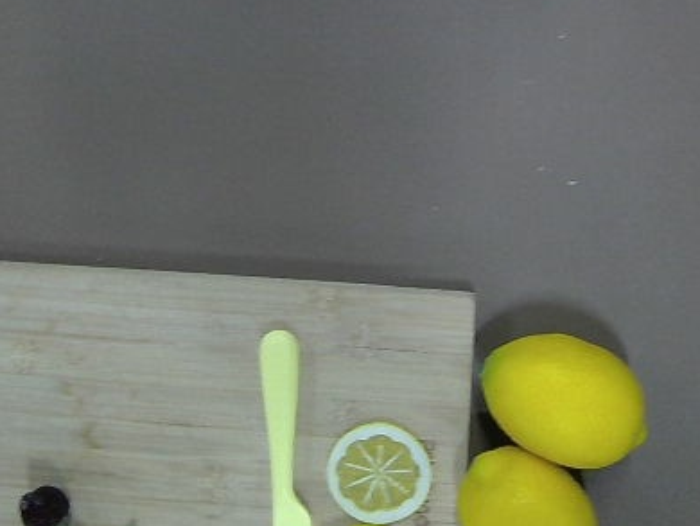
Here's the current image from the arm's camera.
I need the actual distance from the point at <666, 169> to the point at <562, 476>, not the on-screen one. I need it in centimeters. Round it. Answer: 18 centimeters.
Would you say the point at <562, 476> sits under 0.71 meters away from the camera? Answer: Yes.
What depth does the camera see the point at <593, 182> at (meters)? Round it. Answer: 0.47 meters.
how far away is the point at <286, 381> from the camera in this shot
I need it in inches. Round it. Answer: 19 inches.
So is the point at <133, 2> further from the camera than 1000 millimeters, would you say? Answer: No.
